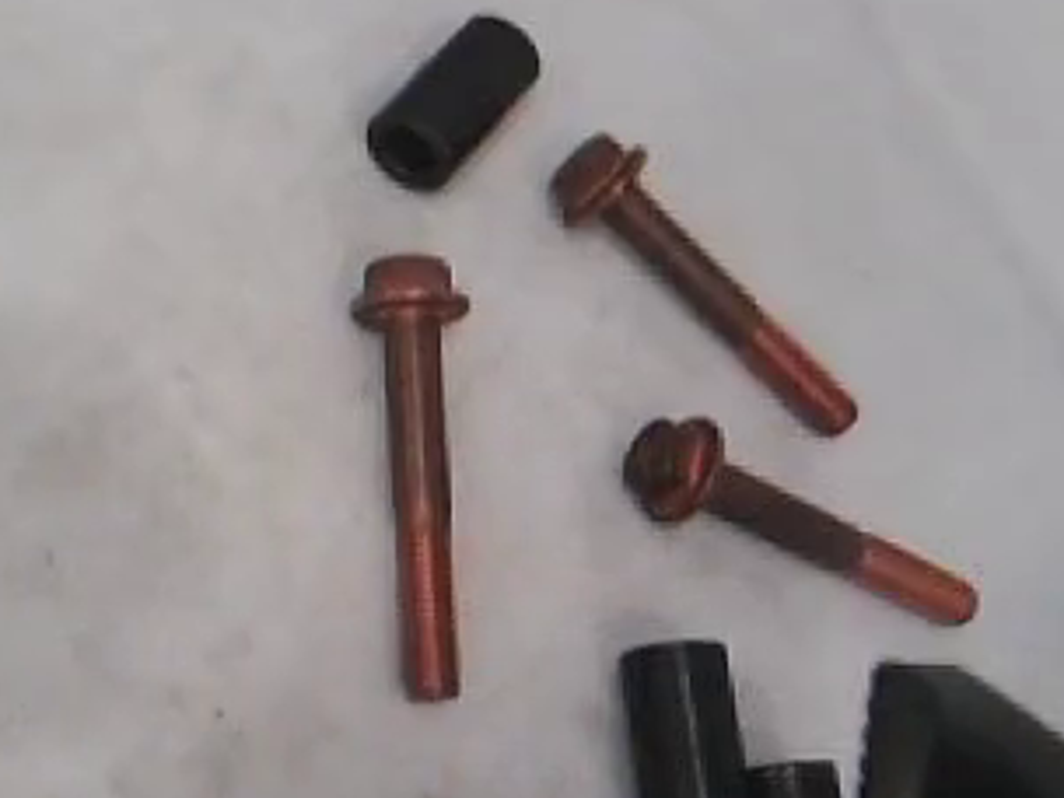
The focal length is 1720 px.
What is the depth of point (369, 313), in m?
0.29
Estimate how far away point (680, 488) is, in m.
0.30
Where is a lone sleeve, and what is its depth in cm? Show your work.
Pixel: (449, 103)
Edges: (417, 68), (489, 134)
Size in pixels = √((489 − 417)² + (134 − 68)²) = 98 px
True size ≈ 1.8 cm
Distance = focal length × true size ÷ size in pixels = 1720 × 1.8 ÷ 98 = 31.6 cm
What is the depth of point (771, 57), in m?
0.36
